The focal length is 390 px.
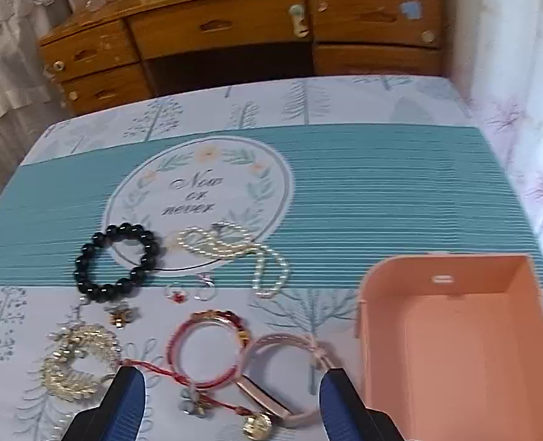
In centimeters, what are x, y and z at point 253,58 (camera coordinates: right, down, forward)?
(-4.0, -45.9, 100.8)

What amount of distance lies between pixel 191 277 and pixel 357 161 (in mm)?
210

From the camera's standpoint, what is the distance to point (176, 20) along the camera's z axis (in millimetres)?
944

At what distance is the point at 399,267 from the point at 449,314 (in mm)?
60

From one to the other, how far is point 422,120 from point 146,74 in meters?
0.91

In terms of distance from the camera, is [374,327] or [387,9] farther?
[387,9]

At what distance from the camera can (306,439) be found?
0.705 ft

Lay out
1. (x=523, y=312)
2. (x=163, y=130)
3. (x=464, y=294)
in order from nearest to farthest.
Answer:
(x=523, y=312) < (x=464, y=294) < (x=163, y=130)

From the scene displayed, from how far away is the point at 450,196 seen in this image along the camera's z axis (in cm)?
34.6

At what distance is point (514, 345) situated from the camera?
23.2 centimetres

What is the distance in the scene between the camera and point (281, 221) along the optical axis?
352 mm

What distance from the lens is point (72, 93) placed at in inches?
44.76

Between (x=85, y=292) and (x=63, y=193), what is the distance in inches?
7.58

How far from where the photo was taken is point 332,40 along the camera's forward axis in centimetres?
93.0

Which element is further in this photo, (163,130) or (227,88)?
(227,88)

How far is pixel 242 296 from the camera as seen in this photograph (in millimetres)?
300

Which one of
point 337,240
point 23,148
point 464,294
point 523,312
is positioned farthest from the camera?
point 23,148

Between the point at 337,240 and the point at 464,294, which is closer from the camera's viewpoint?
the point at 464,294

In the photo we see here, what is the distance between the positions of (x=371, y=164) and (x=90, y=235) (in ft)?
1.01

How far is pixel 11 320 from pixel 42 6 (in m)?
1.28

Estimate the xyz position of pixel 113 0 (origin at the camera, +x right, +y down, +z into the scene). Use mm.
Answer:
(-534, -825, 1139)

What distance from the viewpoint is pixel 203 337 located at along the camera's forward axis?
0.28 metres

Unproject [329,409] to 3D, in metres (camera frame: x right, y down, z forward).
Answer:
(0.018, 0.055, 0.103)
